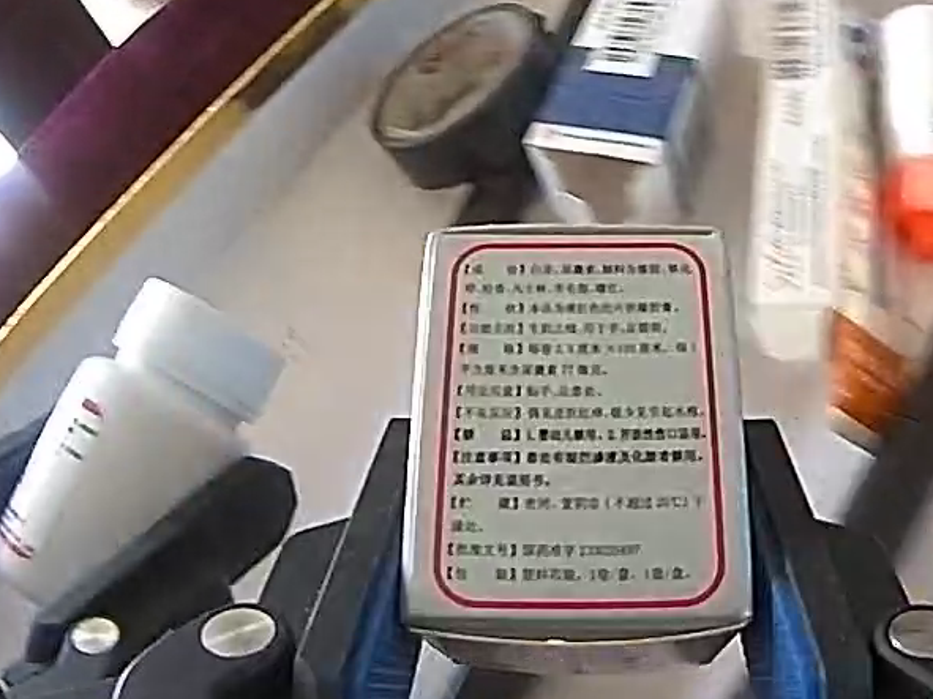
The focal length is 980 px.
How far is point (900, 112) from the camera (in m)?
0.238
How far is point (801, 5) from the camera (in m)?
0.262
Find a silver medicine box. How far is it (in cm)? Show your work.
Location: (570, 373)
Edge pixels: (411, 449), (742, 449)
Size in pixels = 742 - 411 = 331 px
Actual size ≈ 3.4 cm
Depth = focal length · actual size / size in pixels = 980 · 3.4 / 331 = 10.1 cm
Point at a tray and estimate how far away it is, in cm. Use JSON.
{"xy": [278, 278], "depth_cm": 27.3}
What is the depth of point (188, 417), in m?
0.150
